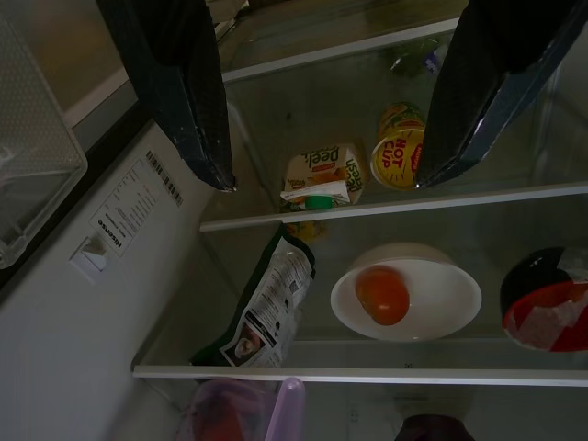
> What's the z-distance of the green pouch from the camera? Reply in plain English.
It's 37.4 centimetres away.
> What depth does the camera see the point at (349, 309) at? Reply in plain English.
Roughly 45.5 centimetres from the viewpoint.
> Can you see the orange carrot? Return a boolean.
False
